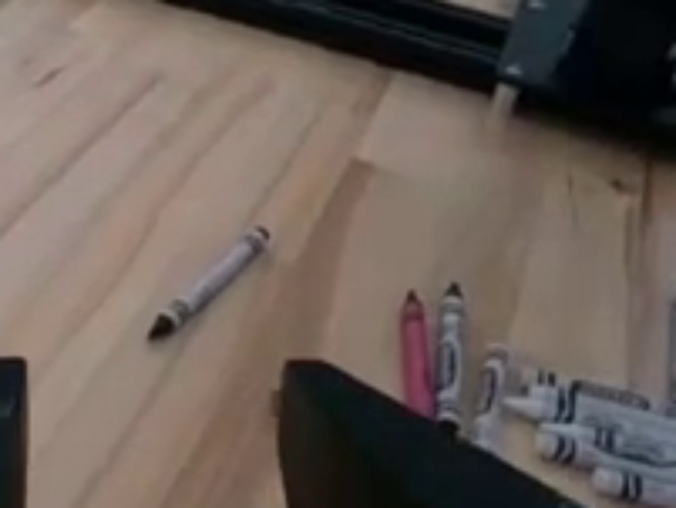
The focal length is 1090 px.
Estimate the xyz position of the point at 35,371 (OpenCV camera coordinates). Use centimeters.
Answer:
(-11.1, 4.4, 39.1)

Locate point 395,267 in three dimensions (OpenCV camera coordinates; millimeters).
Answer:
(23, 6, 502)

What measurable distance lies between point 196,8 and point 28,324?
32.8 cm

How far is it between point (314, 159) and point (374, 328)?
0.423ft

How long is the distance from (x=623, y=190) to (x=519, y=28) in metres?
0.131

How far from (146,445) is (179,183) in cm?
17.2

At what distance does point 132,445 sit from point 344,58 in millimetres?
352

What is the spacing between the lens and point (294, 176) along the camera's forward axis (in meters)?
0.545

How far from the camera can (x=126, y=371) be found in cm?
40.3

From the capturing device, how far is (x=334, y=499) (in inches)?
3.66

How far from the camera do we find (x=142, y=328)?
42.6 centimetres

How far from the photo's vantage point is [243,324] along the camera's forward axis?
1.455 feet

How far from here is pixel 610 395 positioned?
45.5 cm

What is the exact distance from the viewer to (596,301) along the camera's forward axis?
1.697ft

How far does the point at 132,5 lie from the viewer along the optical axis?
0.670 meters

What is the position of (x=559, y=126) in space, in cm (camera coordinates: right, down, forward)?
(11.8, -7.2, 65.3)

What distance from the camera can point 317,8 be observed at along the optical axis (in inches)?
26.58

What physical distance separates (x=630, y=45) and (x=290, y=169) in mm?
204
